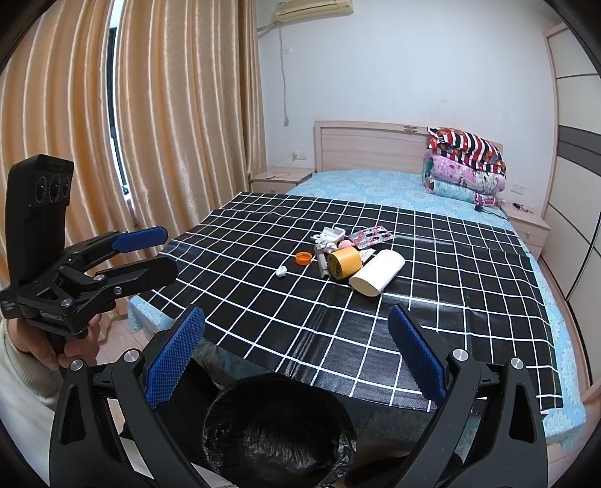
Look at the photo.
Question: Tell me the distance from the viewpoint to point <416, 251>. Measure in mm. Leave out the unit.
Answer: 430

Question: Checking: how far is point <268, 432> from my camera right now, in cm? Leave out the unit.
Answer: 37.0

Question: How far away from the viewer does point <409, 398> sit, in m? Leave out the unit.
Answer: 0.200

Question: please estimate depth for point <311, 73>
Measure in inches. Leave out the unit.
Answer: 68.9

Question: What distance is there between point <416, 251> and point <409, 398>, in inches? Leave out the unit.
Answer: 11.9

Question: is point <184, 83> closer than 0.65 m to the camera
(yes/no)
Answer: no

